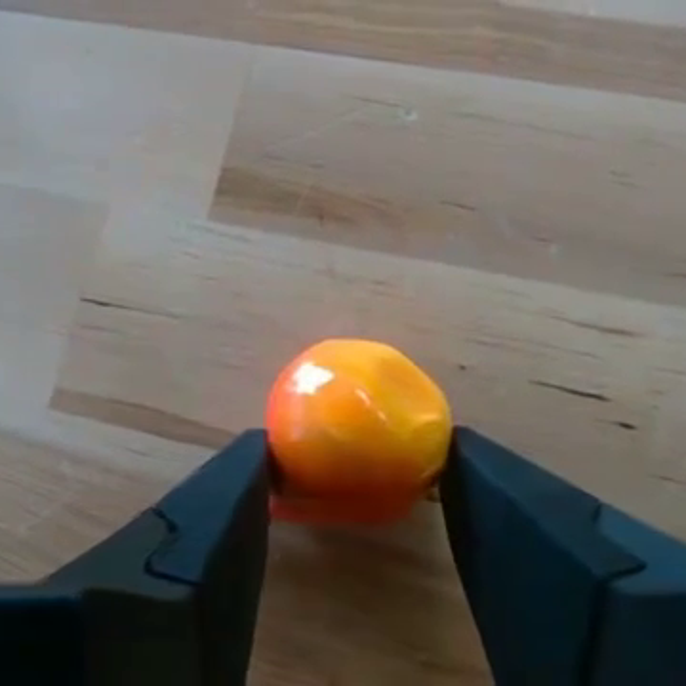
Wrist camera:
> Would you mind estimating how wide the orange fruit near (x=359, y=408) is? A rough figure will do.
3 cm
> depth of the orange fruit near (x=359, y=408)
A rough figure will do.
9 cm
